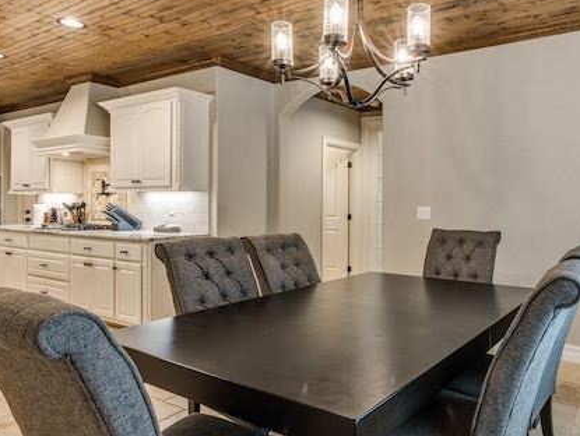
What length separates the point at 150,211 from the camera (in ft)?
17.5

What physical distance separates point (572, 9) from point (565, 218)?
1512 mm

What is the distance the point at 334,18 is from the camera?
195cm

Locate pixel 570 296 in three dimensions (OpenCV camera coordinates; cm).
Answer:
(69, 19, 107)

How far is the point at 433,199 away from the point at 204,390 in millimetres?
3191

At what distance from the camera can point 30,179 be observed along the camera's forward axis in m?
6.48

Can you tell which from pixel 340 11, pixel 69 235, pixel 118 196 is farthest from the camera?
pixel 118 196

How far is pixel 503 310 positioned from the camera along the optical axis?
193cm

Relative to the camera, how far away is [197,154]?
468 centimetres

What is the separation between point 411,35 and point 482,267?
153 centimetres

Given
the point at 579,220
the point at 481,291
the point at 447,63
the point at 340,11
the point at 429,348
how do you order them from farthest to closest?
1. the point at 447,63
2. the point at 579,220
3. the point at 481,291
4. the point at 340,11
5. the point at 429,348

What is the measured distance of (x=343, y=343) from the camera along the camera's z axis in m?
1.53

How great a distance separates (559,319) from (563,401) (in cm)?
192

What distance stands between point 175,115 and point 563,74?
3359 millimetres

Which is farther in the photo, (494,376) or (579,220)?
(579,220)

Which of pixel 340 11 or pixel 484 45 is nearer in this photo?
pixel 340 11

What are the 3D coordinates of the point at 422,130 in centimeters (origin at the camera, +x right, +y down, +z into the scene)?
(120, -79, 412)

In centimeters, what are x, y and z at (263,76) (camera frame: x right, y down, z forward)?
(-26, -151, 508)

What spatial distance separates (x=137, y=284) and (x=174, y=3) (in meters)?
2.34

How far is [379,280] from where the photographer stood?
9.17 feet

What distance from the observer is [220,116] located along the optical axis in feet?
15.4

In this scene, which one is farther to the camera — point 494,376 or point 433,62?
point 433,62

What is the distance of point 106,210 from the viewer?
509 centimetres
